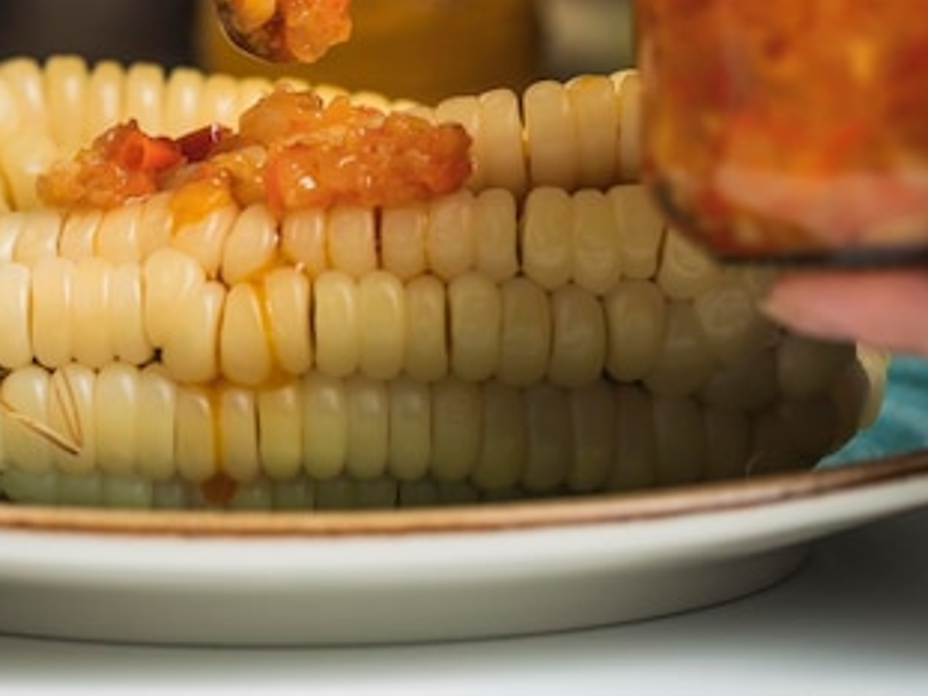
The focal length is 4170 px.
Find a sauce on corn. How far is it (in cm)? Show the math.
Position in the image: (273, 159)
Opposite edges: (43, 174), (469, 147)
Span in the image = sqrt((469 - 43)^2 + (174 - 147)^2) = 427 px
Real span: about 6.1 cm
Distance from the camera = focal length * real span / span in the image = 4170 * 6.1 / 427 = 59.6 cm
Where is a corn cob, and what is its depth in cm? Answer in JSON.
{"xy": [302, 324], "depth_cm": 57.5}
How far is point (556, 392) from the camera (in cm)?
58.2
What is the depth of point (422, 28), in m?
0.799
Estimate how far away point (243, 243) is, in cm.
58.0
